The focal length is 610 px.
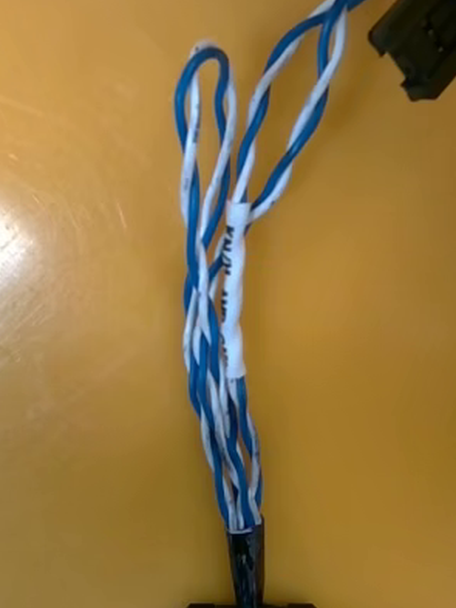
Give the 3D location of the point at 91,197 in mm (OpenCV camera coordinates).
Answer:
(-18, -14, 80)

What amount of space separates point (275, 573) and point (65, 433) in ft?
0.13

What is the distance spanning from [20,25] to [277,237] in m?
0.04

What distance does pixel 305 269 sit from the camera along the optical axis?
8.1 centimetres

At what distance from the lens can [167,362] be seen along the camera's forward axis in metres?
0.09

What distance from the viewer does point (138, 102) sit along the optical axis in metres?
0.08

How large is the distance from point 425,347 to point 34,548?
0.223 ft

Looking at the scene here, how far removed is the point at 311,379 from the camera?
85mm

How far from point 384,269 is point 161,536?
53 millimetres

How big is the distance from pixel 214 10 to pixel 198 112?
0.039ft

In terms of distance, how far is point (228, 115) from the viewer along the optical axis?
0.242 ft

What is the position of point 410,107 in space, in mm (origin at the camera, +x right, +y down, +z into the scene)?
(22, -24, 75)

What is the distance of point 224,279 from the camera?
7.8 cm

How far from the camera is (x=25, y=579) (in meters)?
0.10

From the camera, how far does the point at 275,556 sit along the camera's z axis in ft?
0.31

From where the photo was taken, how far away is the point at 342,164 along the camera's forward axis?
7.7cm

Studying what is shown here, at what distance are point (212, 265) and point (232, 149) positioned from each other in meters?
0.01

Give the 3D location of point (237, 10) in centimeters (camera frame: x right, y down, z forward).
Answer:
(0.1, -3.5, 7.3)
